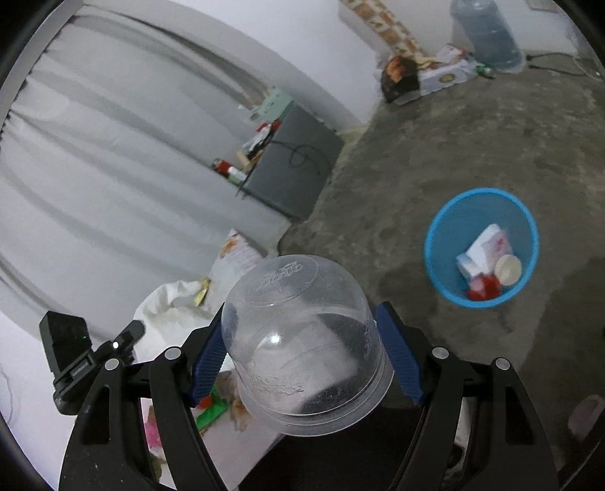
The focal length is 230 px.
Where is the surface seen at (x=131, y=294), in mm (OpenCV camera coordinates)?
(-1023, 270, 1035)

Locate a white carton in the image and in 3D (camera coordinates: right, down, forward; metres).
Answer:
(482, 250), at (0.407, 0.007, 0.436)

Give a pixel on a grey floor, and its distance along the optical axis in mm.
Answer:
[378, 196], 932 mm

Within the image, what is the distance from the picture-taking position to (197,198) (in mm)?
1100

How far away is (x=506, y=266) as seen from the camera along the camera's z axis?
37.3 cm

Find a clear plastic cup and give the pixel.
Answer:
(302, 347)

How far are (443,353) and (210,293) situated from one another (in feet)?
1.959

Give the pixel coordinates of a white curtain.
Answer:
(113, 170)

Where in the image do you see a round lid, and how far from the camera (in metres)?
[508, 269], 0.367 metres

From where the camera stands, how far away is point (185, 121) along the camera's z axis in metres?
1.047

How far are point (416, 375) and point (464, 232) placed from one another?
19.85 inches

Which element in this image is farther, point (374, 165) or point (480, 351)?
point (374, 165)

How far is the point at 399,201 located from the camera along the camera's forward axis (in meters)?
0.829

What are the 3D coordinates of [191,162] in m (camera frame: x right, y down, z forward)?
(-0.611, -0.443, 1.036)

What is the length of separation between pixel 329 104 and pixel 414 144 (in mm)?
556

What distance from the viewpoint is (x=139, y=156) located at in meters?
0.892

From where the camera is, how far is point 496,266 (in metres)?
0.397

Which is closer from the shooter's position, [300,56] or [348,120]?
[300,56]

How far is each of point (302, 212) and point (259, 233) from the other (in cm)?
28.0

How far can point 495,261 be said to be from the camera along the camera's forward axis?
404mm

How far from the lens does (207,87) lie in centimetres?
104.8

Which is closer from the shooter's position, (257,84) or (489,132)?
(489,132)
